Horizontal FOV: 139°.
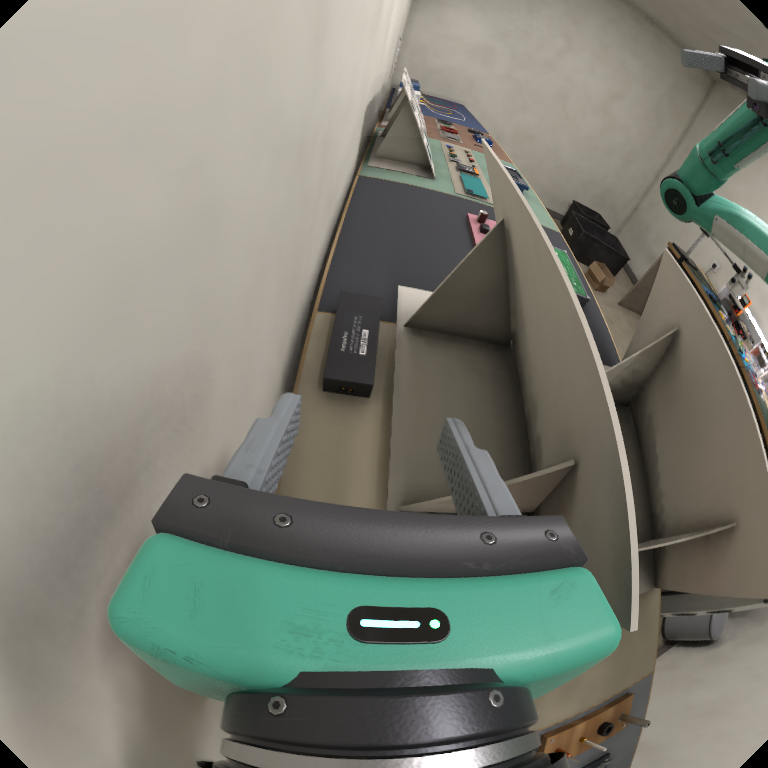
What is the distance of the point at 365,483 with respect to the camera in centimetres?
33.3

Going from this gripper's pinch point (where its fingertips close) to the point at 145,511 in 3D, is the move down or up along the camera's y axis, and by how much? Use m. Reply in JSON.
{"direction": "down", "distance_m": 0.029}

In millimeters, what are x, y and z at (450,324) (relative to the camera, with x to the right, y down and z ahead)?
(94, -84, 435)

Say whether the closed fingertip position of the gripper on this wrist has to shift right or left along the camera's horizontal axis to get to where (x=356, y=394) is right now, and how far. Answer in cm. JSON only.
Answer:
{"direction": "left", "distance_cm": 2.7}

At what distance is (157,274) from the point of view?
0.085m

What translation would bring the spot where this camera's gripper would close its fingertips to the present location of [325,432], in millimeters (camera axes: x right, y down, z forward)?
(-60, 35, 189)

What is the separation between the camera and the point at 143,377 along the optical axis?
88 mm

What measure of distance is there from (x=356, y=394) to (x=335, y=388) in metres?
0.027

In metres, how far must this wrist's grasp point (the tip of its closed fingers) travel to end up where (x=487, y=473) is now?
0.067

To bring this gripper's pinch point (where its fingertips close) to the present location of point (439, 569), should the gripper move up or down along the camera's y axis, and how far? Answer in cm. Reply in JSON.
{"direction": "down", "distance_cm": 2.0}

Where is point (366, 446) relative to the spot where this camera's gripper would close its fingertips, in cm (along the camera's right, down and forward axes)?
(-1.3, 5.1, 19.1)

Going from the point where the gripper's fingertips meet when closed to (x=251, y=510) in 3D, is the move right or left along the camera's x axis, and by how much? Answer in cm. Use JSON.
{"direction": "left", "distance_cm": 2.4}

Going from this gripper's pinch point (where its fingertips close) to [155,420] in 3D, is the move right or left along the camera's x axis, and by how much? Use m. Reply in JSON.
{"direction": "left", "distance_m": 0.081}

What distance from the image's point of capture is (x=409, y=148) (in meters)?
0.733

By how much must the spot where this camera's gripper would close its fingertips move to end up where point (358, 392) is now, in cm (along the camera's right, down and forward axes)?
(-2.4, -1.0, 20.9)

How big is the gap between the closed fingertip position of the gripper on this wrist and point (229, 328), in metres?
0.099

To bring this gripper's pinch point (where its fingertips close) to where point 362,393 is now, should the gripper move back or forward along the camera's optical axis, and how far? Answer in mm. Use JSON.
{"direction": "forward", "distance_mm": 211}

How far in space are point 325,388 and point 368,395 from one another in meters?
0.052

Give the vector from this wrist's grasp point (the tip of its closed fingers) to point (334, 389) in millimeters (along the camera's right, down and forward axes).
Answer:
(-52, -14, 207)
